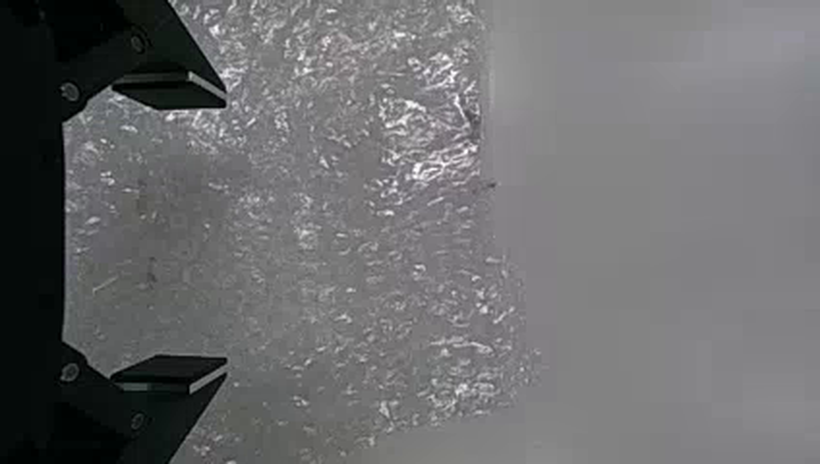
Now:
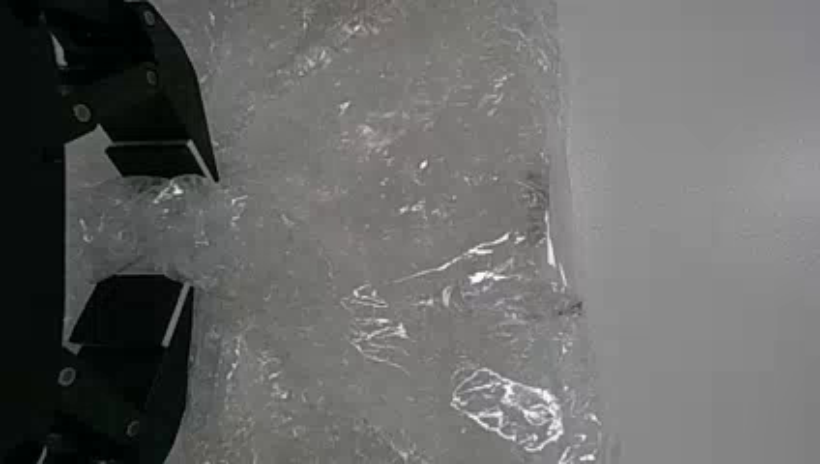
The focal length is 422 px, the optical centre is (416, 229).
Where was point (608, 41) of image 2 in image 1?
out of view
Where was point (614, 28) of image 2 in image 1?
out of view
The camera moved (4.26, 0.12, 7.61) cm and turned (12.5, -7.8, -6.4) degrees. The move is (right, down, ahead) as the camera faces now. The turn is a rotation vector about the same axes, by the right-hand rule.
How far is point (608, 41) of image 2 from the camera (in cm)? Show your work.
Same point in image 1: out of view, so can't triangulate
Depth by eye ≈ 18.5 cm
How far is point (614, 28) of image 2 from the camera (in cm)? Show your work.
Same point in image 1: out of view, so can't triangulate
Depth by eye ≈ 18.5 cm
